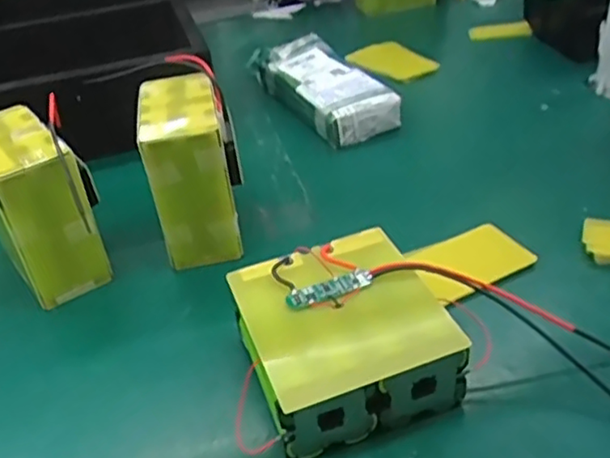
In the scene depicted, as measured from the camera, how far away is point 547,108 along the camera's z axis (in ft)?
2.692

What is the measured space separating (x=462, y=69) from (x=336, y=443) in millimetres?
647

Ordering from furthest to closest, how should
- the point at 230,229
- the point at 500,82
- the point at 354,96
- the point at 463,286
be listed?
the point at 500,82 > the point at 354,96 > the point at 230,229 > the point at 463,286

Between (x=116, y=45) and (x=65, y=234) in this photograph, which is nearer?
(x=65, y=234)

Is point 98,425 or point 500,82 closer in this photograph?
point 98,425

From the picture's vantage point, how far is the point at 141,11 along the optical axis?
917mm

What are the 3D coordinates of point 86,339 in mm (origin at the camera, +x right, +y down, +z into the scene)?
(-200, 101, 582)

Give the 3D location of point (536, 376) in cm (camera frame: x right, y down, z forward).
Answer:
(17.2, 11.0, 47.4)

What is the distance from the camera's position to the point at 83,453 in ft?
1.535

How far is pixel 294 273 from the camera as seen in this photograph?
0.483 meters

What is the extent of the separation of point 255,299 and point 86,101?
1.471ft

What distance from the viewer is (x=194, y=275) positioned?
623mm

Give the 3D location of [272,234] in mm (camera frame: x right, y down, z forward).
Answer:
(-34, 5, 656)

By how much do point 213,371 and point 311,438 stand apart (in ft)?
0.363

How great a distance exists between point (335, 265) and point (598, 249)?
0.265m

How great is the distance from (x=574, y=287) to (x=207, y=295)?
331 mm

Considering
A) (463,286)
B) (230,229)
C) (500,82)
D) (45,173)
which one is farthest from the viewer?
(500,82)

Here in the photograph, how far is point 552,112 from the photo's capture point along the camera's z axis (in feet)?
2.693

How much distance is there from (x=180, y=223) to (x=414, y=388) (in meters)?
0.275

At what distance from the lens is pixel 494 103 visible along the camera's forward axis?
0.863m

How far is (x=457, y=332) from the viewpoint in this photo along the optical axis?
43.1cm

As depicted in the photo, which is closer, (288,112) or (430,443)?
(430,443)

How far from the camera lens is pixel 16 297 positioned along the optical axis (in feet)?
2.128
